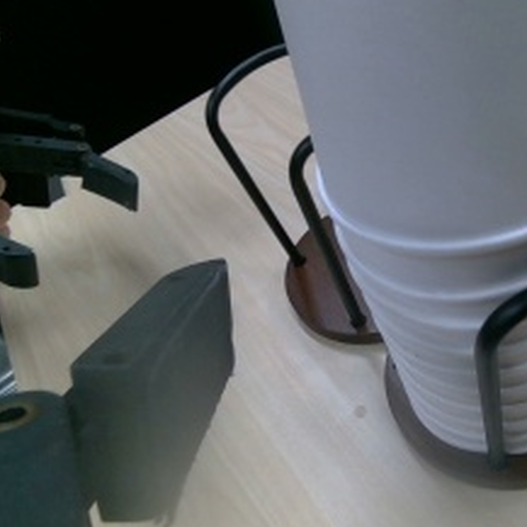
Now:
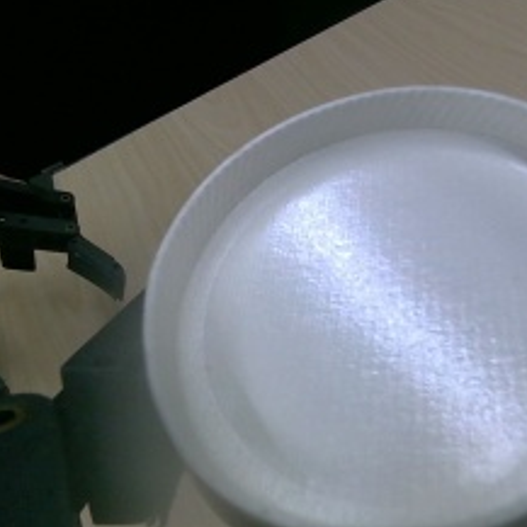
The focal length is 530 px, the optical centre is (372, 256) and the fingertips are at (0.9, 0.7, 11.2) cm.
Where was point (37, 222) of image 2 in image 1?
[50, 142]
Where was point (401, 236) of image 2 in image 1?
out of view
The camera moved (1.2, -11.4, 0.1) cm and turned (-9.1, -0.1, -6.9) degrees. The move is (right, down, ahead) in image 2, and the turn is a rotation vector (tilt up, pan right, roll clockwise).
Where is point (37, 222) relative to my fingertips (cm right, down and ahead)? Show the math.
Same point in image 1: (50, 142)
Lens distortion: small
With the camera's turn undone = (50, 142) rotated by (9.1, 0.1, 6.9) degrees = (56, 9)
Parallax in y = 9 − 222 = -213 px
Pixels from centre = 9 − 256 = -247 px
Depth = (focal length × move down − pixels from centre × move ahead) / parallax = (530 × (-11.4) − (-247) × 0.1) / (-213) = (-6042 − (-24.7)) / (-213) = -6017.3 / (-213) = 28.3 cm
Right of the camera ≈ -18.1 cm
Down from the camera ≈ -1.8 cm
From the fingertips = (right, down, depth) − fingertips = (-18.1, -1.8, 28.3) − (0.9, 0.7, 11.2) = (-19.0, -2.5, 17.1) cm
Would the fingertips close on that exact spot? no
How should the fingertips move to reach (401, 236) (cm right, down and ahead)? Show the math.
Same point in image 1: out of view, so can't triangulate
Depth by eye ≈ 8.2 cm
Right of the camera = (x − centre x) × depth / focal length = (401 − 372) × 8.2 / 530 = 0.4 cm
Down from the camera = (y − centre y) × depth / focal length = (236 − 256) × 8.2 / 530 = -0.3 cm
From the fingertips = (right, down, depth) − fingertips = (0.4, -0.3, 8.2) − (0.9, 0.7, 11.2) = (-0.5, -1.0, -3.0) cm
Would the fingertips close on that exact spot? no
